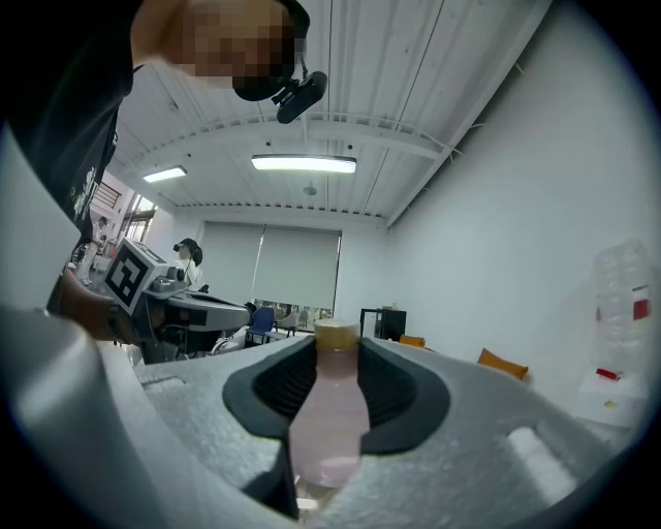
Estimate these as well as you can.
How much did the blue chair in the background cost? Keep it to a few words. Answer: Can't tell from the photo
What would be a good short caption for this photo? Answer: Gripper holding a small pinkish bottle
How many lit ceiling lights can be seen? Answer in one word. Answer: Two
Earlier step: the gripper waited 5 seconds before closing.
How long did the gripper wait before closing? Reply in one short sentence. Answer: The gripper waited 5 seconds before closing.
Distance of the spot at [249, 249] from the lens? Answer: The spot at [249, 249] sits about 3.39 m away.
